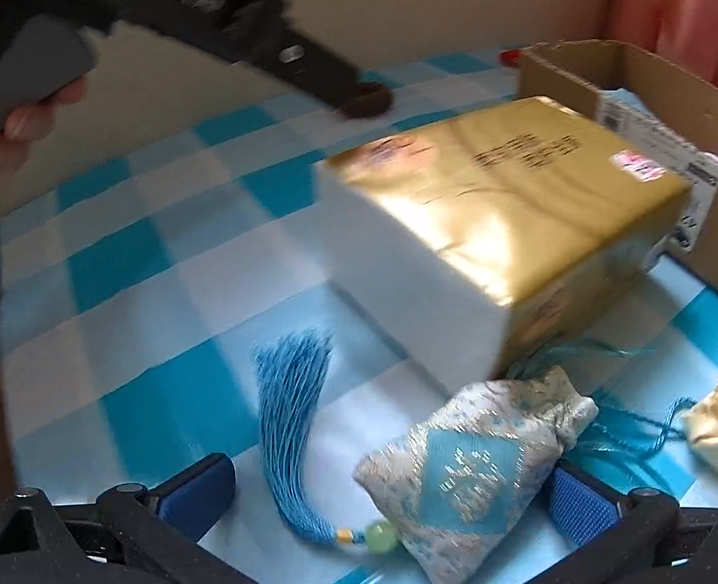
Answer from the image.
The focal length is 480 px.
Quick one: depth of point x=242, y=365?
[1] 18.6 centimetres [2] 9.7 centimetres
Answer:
[1]
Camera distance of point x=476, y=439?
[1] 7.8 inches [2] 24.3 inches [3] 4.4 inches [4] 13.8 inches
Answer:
[3]
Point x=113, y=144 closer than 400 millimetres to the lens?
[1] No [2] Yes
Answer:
[2]
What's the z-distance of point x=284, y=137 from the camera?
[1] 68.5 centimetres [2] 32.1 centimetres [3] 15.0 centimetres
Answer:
[2]
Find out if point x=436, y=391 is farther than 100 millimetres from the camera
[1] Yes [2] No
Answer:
[1]
